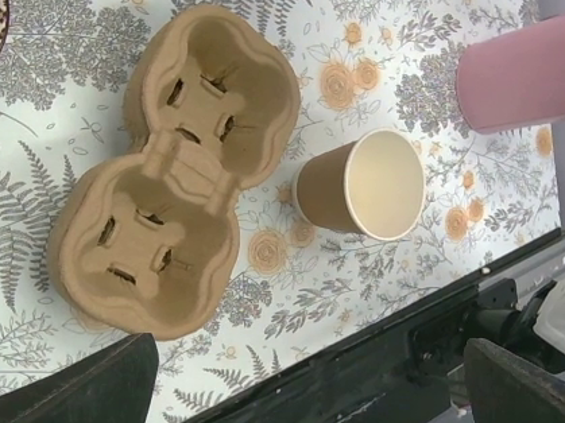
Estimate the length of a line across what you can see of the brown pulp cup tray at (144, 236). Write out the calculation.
Real size ~ 21.1 cm
Edge pixels: (107, 323), (253, 32)
Size in pixels = sqrt((253 - 107)**2 + (323 - 32)**2) = 326 px
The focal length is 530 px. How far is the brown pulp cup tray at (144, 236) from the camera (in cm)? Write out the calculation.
Depth = focal length * real size / size in pixels = 530 * 21.1 / 326 = 34.3 cm
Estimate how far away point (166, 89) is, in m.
0.331
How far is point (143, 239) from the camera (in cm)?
36.2
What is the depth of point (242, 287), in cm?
45.2
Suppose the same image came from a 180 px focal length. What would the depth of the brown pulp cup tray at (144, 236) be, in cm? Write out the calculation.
Depth = focal length * real size / size in pixels = 180 * 21.1 / 326 = 11.7 cm
